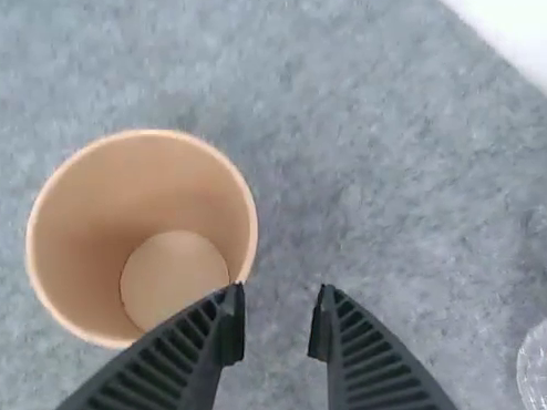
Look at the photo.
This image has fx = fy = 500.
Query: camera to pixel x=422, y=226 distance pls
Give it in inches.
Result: 10.2 in
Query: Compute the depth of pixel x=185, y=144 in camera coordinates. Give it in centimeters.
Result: 17.8 cm
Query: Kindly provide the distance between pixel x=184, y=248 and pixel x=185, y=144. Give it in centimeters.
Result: 8.1 cm
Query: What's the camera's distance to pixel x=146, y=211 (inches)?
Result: 8.8 in
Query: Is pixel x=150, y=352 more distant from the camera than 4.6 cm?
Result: yes
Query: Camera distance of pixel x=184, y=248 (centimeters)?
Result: 24.6 cm
